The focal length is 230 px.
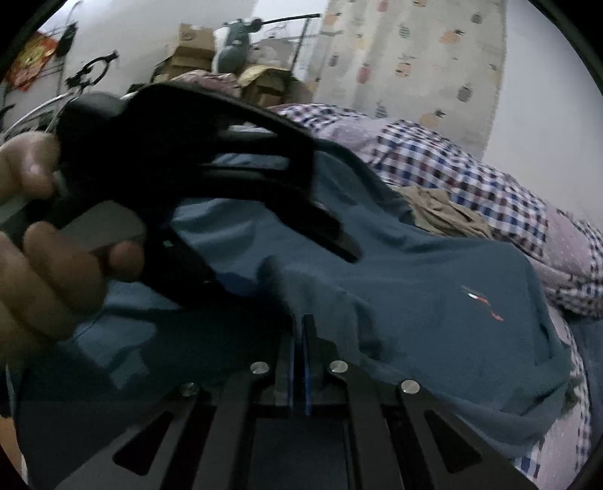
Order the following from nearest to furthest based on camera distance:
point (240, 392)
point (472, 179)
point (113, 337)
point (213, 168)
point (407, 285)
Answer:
point (240, 392), point (213, 168), point (113, 337), point (407, 285), point (472, 179)

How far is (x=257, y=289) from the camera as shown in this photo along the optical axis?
157mm

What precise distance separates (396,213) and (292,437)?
40.4cm

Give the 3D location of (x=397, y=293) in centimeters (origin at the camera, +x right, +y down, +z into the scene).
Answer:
(10.2, 3.3, 22.2)

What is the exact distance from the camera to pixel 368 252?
11.05 inches

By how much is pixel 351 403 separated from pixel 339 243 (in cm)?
7.7

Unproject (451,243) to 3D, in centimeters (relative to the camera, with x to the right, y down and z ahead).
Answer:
(22.3, -2.7, 28.4)

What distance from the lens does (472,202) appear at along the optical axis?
52.3 cm

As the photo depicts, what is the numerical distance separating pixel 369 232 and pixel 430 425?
0.952 ft

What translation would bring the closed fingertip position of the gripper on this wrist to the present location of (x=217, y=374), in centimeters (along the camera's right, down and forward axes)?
(-4.9, 3.1, -0.8)

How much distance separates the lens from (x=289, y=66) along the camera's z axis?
4.087ft

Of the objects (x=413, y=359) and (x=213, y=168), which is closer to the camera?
(x=213, y=168)

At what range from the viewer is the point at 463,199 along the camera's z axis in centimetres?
54.2

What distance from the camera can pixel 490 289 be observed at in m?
0.200

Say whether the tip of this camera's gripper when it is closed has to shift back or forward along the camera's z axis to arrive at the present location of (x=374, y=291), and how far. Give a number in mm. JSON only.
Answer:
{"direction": "forward", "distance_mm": 93}

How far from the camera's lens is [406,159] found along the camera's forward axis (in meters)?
0.611

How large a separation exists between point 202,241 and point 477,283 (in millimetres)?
312

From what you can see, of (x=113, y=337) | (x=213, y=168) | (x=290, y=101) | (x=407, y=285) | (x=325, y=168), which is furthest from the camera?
(x=290, y=101)

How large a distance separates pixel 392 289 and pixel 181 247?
19.7 centimetres

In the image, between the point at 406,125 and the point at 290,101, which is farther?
the point at 290,101

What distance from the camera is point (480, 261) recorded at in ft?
0.774

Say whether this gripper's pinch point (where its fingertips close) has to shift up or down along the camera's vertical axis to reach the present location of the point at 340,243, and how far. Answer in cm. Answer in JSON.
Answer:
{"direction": "up", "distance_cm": 4.6}

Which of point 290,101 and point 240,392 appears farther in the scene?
point 290,101

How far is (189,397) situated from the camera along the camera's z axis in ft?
0.203

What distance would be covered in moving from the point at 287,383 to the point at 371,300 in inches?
6.21

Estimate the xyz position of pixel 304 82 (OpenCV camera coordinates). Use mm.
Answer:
(48, -1211, 1233)

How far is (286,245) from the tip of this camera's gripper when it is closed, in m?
0.147
